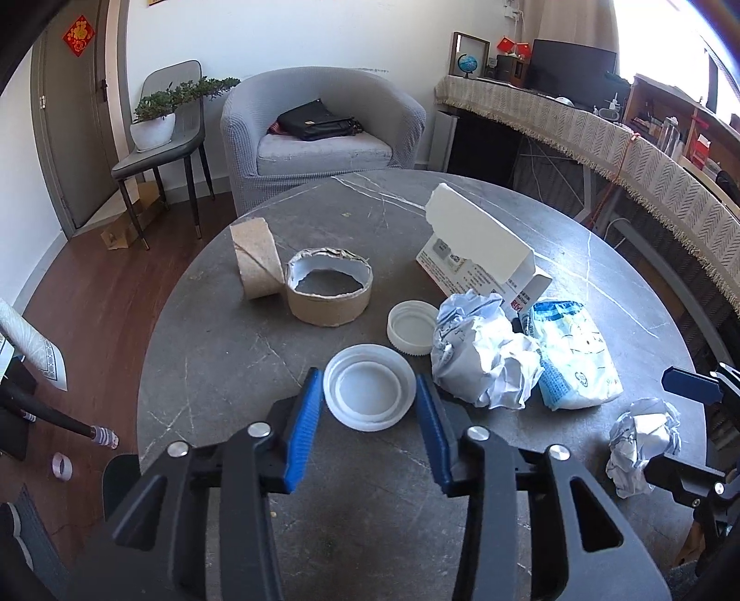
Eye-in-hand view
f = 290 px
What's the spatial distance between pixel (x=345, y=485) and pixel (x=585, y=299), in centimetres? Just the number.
22.6
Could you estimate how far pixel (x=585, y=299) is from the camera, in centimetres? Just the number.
18.8
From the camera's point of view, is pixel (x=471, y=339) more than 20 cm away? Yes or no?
no
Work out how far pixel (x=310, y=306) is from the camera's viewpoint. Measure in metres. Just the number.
0.144
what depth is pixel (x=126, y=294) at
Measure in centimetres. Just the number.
82.0
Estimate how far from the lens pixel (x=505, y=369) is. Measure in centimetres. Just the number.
10.3
